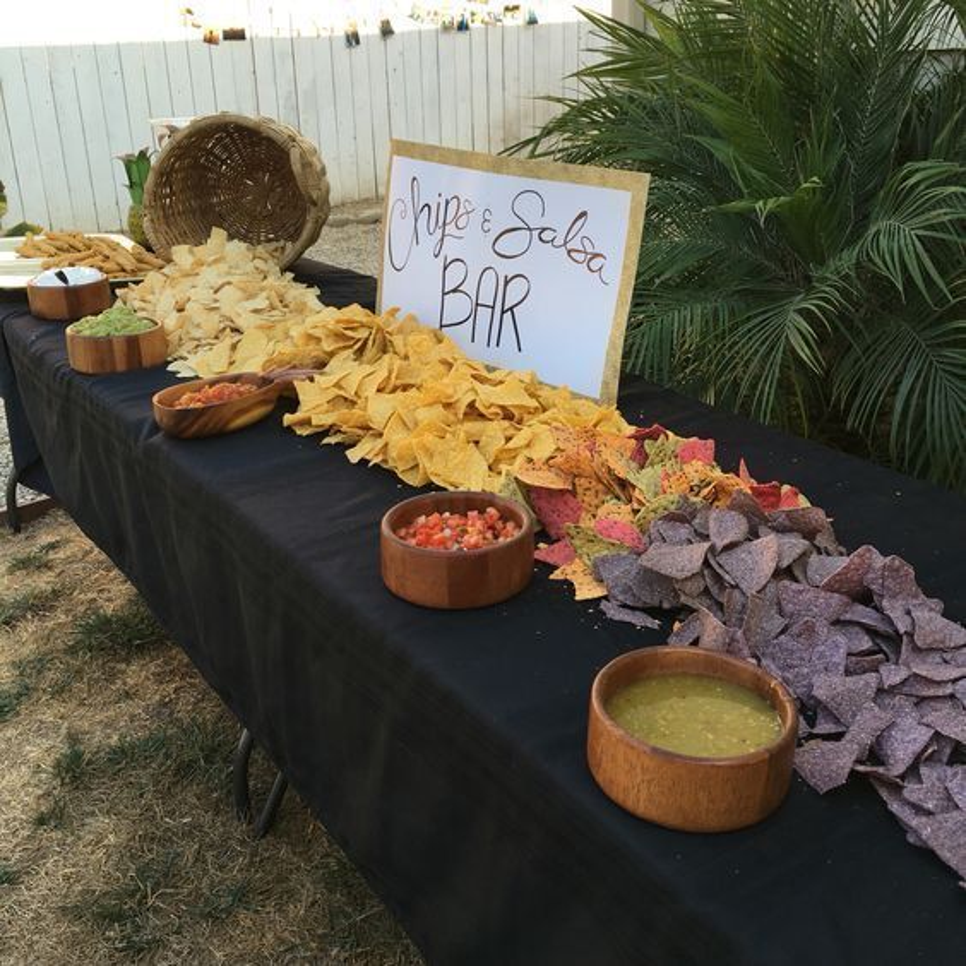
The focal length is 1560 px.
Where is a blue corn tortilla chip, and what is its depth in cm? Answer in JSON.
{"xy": [805, 656], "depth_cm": 132.8}
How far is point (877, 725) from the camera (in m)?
1.25
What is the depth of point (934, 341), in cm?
234.1
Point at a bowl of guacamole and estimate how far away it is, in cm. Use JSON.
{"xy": [112, 324], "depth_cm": 223.5}
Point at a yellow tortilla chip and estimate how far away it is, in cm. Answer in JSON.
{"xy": [579, 581], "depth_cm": 149.3}
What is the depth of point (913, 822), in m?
1.19
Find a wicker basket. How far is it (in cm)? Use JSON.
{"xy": [237, 185], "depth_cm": 278.1}
